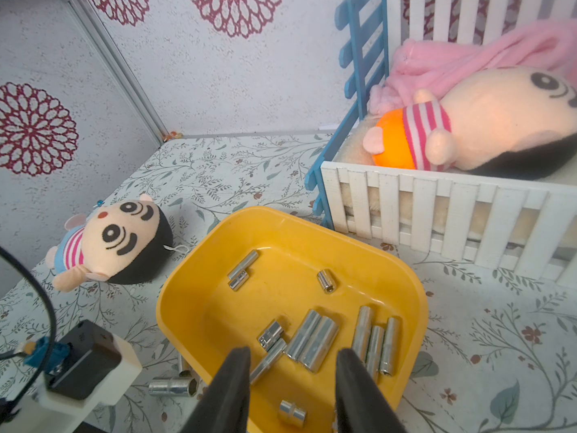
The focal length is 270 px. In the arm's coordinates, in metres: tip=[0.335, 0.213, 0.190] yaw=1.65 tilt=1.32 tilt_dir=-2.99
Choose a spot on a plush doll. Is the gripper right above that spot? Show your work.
Plush doll: pixel (506, 126)
Going straight down, the gripper lands: below the picture
Gap right in the picture ≈ 0.170 m
Gap up in the picture ≈ 0.176 m
Picture right, in the arm's axes = (cos(yaw), sin(yaw)) = (cos(1.65), sin(1.65)) = (-0.079, 0.997)
Picture up, in the arm's axes = (-sin(yaw), cos(yaw)) = (-0.997, -0.079)
Move = gap right * picture right + gap up * picture up = 0.170 * (-0.079, 0.997) + 0.176 * (-0.997, -0.079) = (-0.189, 0.156) m
Goal = tip + move = (0.335, 0.213) + (-0.189, 0.156) = (0.146, 0.369) m
Distance to move = sqrt((-0.189)^2 + 0.156^2) = 0.245 m
Lined up (within 0.02 m)? 0.245 >= 0.02, so no
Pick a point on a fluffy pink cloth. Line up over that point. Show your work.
Fluffy pink cloth: pixel (555, 46)
Going straight down, the gripper lands: below the picture
Gap right in the picture ≈ 0.250 m
Gap up in the picture ≈ 0.252 m
Picture right, in the arm's axes = (cos(yaw), sin(yaw)) = (cos(1.65), sin(1.65)) = (-0.079, 0.997)
Picture up, in the arm's axes = (-sin(yaw), cos(yaw)) = (-0.997, -0.079)
Move = gap right * picture right + gap up * picture up = 0.250 * (-0.079, 0.997) + 0.252 * (-0.997, -0.079) = (-0.271, 0.229) m
Goal = tip + move = (0.335, 0.213) + (-0.271, 0.229) = (0.064, 0.442) m
Distance to move = sqrt((-0.271)^2 + 0.229^2) = 0.355 m
Lined up already (within 0.02 m)? 0.355 >= 0.02, so no
